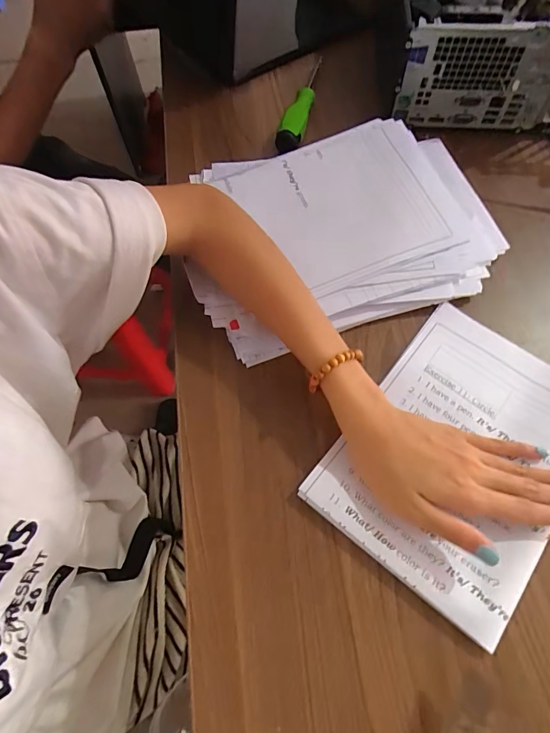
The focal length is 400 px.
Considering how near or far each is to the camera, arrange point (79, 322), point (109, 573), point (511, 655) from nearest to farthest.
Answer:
1. point (511, 655)
2. point (79, 322)
3. point (109, 573)

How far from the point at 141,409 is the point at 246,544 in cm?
87.0

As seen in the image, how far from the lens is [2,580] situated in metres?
0.228

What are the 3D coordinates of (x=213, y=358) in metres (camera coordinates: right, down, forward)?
(-0.052, -0.007, 0.340)

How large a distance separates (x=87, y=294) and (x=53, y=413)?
98 mm

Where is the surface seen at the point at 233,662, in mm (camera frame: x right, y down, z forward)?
(-25, 182, 247)

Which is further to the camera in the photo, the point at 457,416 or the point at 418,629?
the point at 457,416

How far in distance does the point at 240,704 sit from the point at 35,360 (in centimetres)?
25.1

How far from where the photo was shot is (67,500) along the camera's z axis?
27.0 centimetres

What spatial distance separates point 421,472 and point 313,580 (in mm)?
99

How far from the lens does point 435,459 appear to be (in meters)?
0.260

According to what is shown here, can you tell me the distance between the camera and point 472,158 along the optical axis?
0.436m

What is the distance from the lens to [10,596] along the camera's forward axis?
0.235 metres

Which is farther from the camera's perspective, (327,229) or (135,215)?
(327,229)

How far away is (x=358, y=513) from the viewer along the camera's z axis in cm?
27.4

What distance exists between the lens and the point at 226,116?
1.605 feet

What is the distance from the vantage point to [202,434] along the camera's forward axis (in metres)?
0.316

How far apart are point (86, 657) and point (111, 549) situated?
0.093m

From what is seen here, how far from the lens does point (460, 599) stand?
25.0cm

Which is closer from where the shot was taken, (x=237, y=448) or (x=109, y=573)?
(x=237, y=448)

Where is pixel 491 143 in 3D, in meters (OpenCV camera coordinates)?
(0.239, -0.246, 0.444)

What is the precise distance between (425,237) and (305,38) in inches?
25.71

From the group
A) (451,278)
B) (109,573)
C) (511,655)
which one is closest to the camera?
(511,655)
